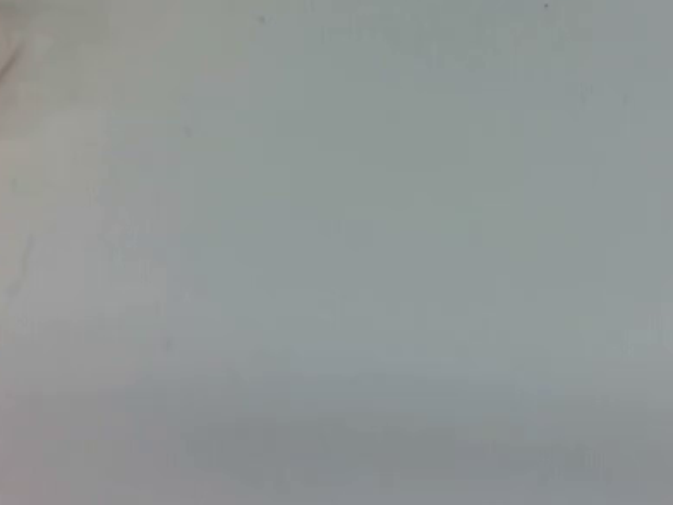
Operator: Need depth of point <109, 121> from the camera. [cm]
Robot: 43.5
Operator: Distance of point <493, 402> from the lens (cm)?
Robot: 32.0
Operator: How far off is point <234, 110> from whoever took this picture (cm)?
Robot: 43.8
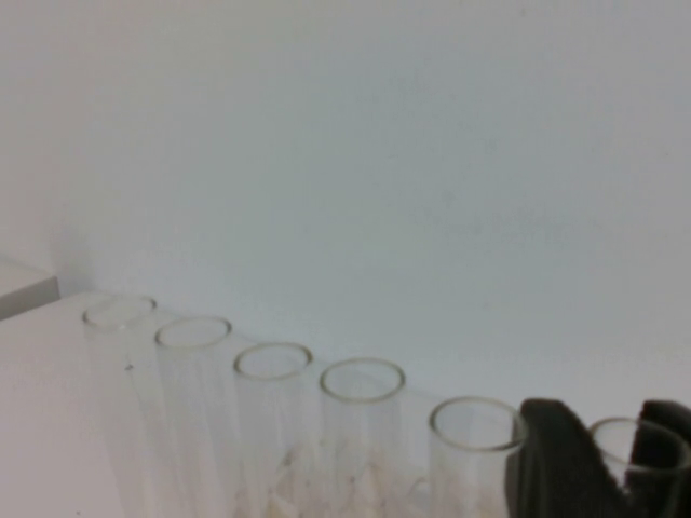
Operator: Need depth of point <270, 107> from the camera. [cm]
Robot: 39.5
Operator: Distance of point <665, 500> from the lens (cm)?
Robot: 10.5
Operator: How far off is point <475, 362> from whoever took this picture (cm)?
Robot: 36.8
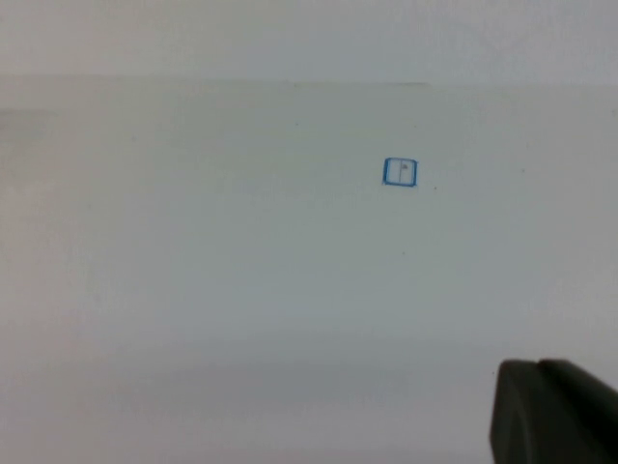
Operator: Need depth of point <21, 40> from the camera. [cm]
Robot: 53.7
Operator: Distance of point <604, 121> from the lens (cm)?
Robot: 51.3
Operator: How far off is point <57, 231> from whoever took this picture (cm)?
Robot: 39.0
